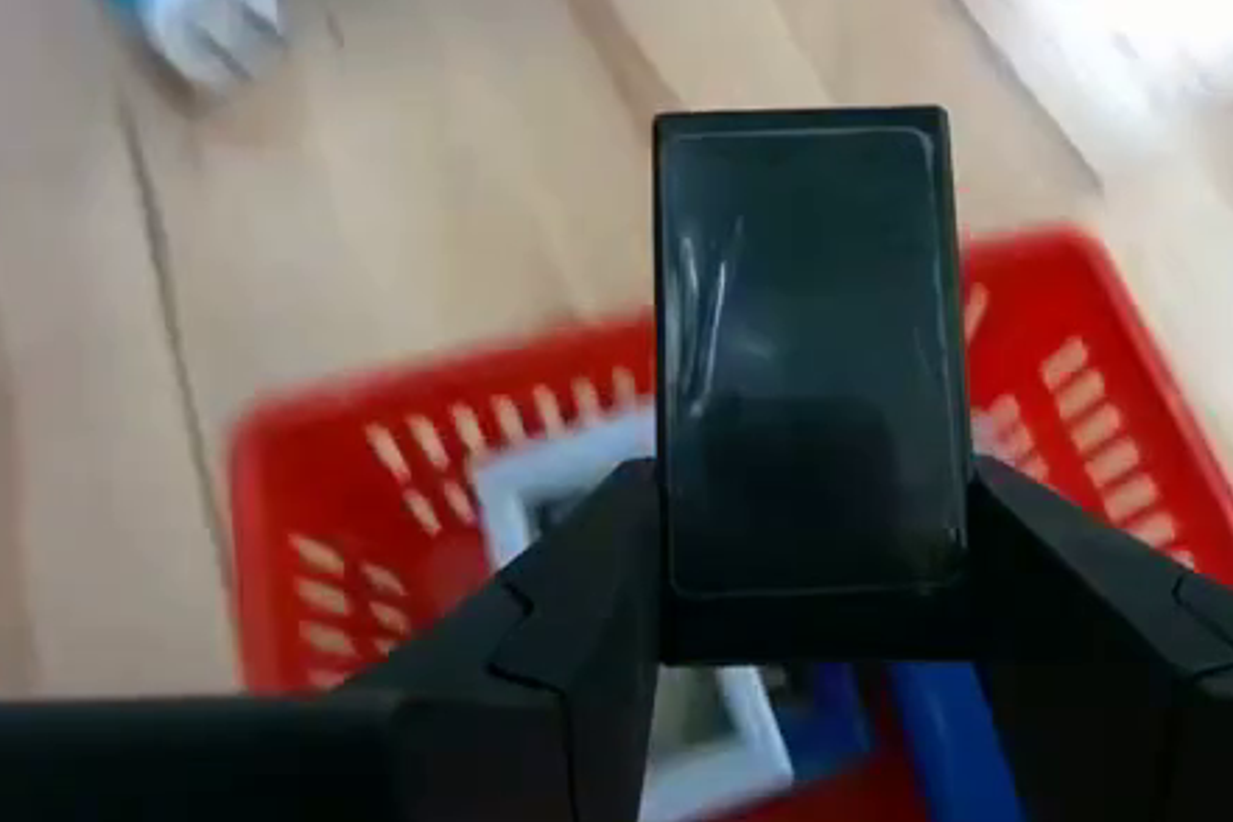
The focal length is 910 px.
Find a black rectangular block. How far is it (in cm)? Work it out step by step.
Position in the image: (803, 278)
Edges: (803, 111), (820, 595)
Apparent size = √((820 − 803)² + (595 − 111)²) = 484 px
Physical size ≈ 5.2 cm
Distance from the camera = focal length × physical size ÷ apparent size = 910 × 5.2 ÷ 484 = 9.8 cm
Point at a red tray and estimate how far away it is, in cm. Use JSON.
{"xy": [384, 515], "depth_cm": 16.5}
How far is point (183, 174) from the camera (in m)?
0.226
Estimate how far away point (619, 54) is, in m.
0.256
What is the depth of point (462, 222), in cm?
22.8
